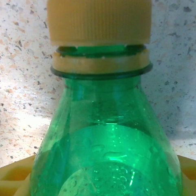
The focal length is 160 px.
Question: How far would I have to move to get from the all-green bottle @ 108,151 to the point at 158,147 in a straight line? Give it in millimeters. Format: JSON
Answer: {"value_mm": 20}

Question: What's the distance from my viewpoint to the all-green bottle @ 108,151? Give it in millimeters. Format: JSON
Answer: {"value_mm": 59}

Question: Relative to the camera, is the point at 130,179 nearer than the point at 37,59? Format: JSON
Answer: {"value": true}

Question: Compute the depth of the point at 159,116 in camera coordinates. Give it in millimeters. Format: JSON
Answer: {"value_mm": 94}

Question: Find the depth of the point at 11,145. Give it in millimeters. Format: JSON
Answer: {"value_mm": 110}

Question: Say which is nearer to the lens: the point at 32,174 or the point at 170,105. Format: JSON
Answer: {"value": "point at 32,174"}

